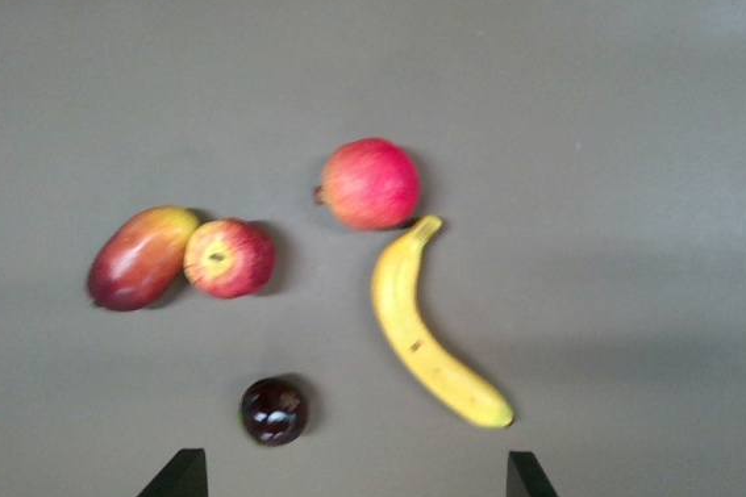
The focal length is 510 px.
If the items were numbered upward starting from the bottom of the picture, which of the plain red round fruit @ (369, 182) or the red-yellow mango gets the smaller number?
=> the red-yellow mango
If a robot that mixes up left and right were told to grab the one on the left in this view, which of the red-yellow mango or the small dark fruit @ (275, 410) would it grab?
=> the small dark fruit
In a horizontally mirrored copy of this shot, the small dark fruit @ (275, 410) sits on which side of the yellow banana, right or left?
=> right
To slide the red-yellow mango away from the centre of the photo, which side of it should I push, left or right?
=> right
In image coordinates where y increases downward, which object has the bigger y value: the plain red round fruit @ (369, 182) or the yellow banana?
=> the yellow banana
